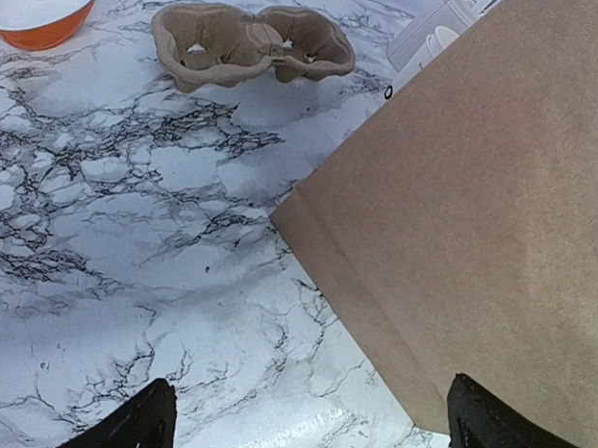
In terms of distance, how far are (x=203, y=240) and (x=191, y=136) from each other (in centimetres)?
9.3

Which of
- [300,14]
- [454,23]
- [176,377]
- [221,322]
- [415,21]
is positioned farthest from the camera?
[415,21]

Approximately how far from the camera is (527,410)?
0.484ft

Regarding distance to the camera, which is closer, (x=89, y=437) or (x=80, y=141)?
(x=89, y=437)

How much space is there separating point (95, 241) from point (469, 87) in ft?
0.797

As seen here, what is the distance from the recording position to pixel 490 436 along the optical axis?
0.199ft

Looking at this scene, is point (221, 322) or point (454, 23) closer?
point (221, 322)

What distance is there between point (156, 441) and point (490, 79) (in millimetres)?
165

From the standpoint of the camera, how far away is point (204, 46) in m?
0.288

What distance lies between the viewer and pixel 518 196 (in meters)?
0.105

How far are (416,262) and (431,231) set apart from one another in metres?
0.025

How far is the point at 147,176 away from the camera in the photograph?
0.777 ft

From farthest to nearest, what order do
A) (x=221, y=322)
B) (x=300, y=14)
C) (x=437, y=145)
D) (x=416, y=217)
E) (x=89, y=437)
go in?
(x=300, y=14) > (x=221, y=322) > (x=416, y=217) > (x=437, y=145) > (x=89, y=437)

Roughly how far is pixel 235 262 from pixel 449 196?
16.9 cm

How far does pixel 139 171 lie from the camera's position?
23.5 centimetres

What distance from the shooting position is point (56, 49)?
226 millimetres

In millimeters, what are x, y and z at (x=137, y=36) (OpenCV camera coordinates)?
(-168, -194, 270)

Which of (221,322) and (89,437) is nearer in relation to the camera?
(89,437)

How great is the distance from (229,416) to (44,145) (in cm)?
25.6

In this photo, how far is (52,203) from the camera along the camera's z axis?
196 millimetres

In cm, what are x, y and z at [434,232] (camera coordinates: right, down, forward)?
(6.5, 0.4, 14.8)

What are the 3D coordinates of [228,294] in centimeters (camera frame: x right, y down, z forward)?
(-5.3, 5.3, 23.7)

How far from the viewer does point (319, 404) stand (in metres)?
0.237
